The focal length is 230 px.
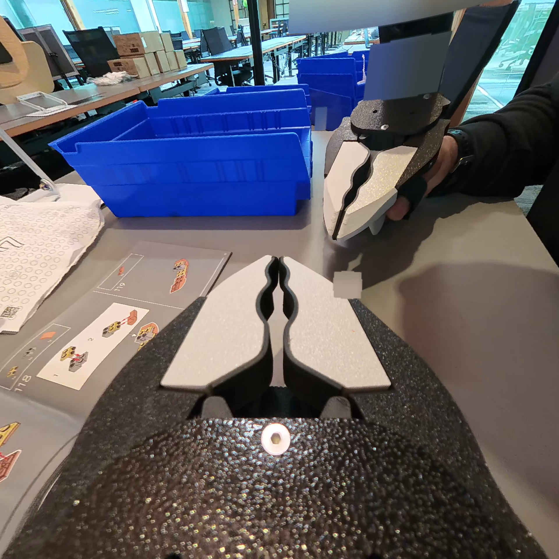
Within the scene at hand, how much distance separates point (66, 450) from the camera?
0.12 metres

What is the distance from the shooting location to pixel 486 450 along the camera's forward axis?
0.14 meters

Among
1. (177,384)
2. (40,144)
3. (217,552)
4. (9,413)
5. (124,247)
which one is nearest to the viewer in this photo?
(217,552)

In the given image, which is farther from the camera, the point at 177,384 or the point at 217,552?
the point at 177,384

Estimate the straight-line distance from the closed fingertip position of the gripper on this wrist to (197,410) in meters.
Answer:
0.10

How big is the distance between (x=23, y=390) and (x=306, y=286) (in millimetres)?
226

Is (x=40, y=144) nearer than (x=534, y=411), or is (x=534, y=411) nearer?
(x=534, y=411)

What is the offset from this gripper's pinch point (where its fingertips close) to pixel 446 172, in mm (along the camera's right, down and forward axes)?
(183, -105, 113)

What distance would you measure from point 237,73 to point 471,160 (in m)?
4.63

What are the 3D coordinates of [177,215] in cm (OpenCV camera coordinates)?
(-14.4, -9.1, 33.1)

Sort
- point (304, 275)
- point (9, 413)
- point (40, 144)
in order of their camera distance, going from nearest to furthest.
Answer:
1. point (304, 275)
2. point (9, 413)
3. point (40, 144)

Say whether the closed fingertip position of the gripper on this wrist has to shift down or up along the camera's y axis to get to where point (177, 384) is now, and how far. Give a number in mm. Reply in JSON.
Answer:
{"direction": "down", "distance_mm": 39}

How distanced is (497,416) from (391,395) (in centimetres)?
14.9

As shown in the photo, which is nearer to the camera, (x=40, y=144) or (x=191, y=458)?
(x=191, y=458)

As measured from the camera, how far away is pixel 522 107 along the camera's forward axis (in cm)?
26.6

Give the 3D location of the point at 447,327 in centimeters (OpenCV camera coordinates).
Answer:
(13.7, 3.9, 19.1)

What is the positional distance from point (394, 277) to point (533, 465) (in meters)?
0.15

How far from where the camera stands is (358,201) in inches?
7.20

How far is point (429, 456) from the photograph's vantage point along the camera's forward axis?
50mm

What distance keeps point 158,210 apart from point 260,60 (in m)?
1.34

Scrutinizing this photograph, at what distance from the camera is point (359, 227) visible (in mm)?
184

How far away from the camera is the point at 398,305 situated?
208 mm

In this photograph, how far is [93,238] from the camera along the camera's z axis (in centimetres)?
30.1

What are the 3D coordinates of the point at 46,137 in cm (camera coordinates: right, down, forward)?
(-132.2, -80.7, 133.0)

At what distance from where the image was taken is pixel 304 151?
1.105ft

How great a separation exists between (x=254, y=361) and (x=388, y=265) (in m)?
0.21

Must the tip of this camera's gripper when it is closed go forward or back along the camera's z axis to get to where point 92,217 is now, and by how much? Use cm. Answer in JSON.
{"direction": "forward", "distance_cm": 17.7}
